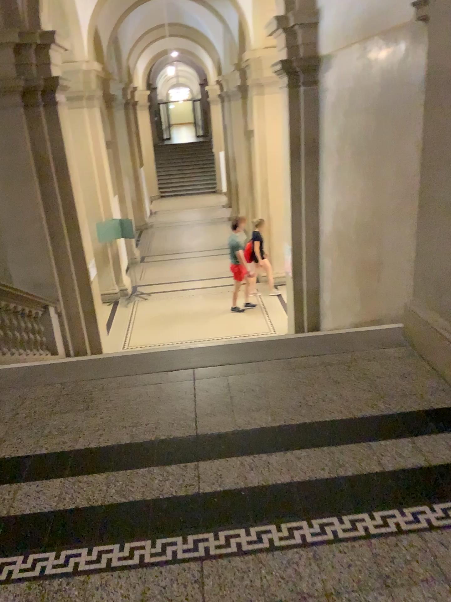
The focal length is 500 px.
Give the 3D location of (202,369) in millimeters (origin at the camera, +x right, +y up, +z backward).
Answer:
(-141, -467, -3129)

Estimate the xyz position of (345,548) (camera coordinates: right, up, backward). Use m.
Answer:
(0.43, -0.91, -1.79)

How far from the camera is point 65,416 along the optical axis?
273 centimetres

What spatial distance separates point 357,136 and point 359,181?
0.39m

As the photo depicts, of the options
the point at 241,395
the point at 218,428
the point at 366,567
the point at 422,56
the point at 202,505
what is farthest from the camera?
the point at 422,56

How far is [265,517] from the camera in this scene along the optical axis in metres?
1.95

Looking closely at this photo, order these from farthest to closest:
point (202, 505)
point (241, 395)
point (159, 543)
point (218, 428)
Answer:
point (241, 395) → point (218, 428) → point (202, 505) → point (159, 543)

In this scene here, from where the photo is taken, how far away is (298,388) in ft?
9.34

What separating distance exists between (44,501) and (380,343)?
2.18 meters

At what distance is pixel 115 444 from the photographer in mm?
2467

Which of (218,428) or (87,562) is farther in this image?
(218,428)

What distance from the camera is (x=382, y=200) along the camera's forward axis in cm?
436

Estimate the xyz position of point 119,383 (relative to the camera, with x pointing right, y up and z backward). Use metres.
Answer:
(-0.64, -0.54, -3.05)

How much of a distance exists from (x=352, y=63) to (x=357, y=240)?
157cm

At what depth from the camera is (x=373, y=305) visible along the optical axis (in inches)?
187

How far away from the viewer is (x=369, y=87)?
166 inches

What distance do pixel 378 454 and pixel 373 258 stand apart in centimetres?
269

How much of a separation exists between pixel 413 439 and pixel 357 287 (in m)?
2.73

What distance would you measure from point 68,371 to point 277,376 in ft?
4.36

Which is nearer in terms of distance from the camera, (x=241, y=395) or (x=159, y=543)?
(x=159, y=543)

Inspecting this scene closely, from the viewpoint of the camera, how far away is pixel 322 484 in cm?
210

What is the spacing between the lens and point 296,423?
8.31ft
